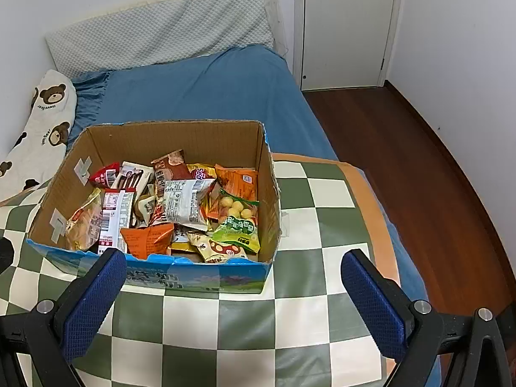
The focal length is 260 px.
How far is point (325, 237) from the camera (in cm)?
38.3
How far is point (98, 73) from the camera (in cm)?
143.9
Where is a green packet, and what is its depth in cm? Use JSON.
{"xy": [239, 227], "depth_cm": 35.1}
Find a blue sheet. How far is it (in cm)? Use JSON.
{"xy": [201, 92], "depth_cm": 122.9}
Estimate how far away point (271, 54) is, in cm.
142.4
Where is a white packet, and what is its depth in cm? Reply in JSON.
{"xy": [186, 204], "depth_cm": 34.9}
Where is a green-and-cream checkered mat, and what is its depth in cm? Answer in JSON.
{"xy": [319, 227], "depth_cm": 39.4}
